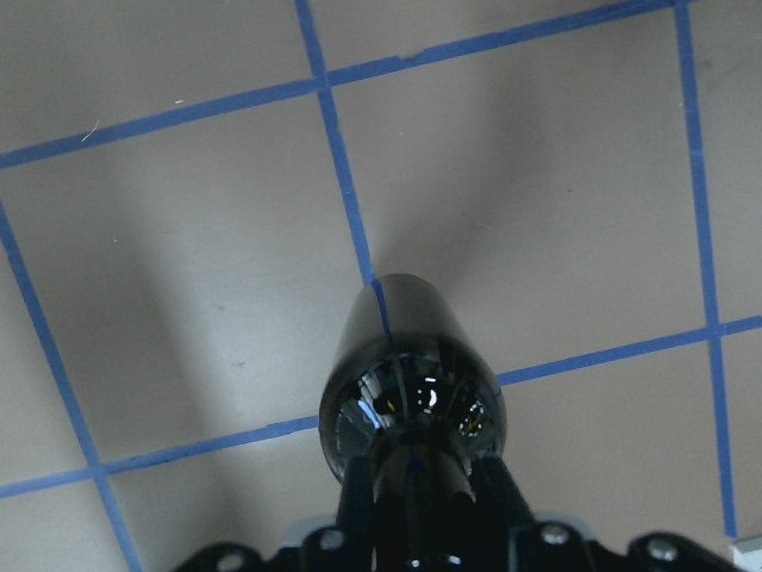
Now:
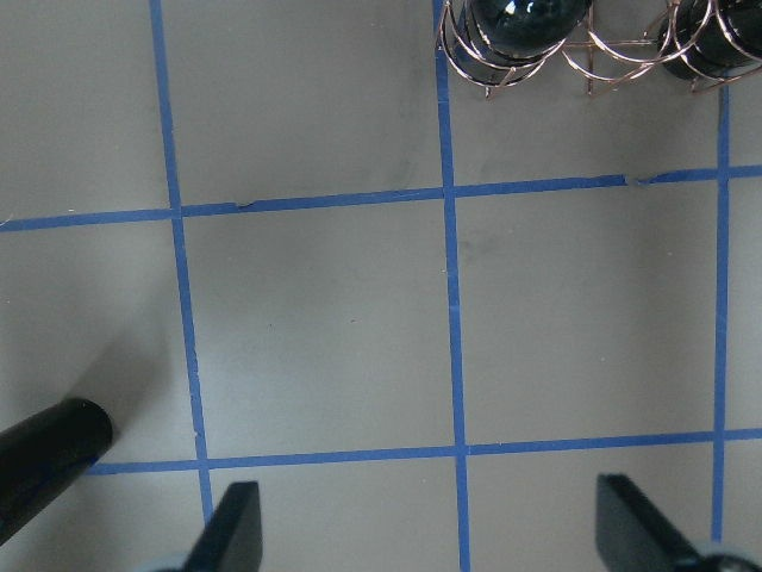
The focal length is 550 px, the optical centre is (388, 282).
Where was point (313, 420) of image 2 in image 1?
[529, 326]
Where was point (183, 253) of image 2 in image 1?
[339, 136]
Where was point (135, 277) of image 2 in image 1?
[278, 179]
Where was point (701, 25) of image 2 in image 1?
out of view
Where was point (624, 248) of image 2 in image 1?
out of view
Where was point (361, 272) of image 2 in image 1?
[574, 124]
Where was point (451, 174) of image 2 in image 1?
out of view
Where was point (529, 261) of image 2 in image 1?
out of view
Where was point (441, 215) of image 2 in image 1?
[671, 29]
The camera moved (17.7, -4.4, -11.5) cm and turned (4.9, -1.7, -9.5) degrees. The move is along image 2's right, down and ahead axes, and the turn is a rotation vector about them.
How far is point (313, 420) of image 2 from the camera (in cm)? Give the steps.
In image 1: (529, 326)
Lens distortion: small
Corrected for the turn = (529, 326) rotated by (-4.9, 1.7, 9.5) degrees = (535, 399)
Disparity in x = 535 - 313 = 222 px
Pixels from centre = 535 - 388 = 147 px
Depth = (focal length · move right - pixels from centre · move ahead) / disparity = (550 · 17.7 - 147 · (-11.5)) / 222 = (9735 - (-1690.5)) / 222 = 11425.5 / 222 = 51.5 cm
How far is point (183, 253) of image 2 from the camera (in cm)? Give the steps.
In image 1: (339, 136)
Lens distortion: small
Corrected for the turn = (339, 136) rotated by (-4.9, 1.7, 9.5) degrees = (377, 181)
Disparity in x = 377 - 183 = 194 px
Pixels from centre = 377 - 388 = -11 px
Depth = (focal length · move right - pixels from centre · move ahead) / disparity = (550 · 17.7 - (-11) · (-11.5)) / 194 = (9735 - 126.5) / 194 = 9608.5 / 194 = 49.5 cm
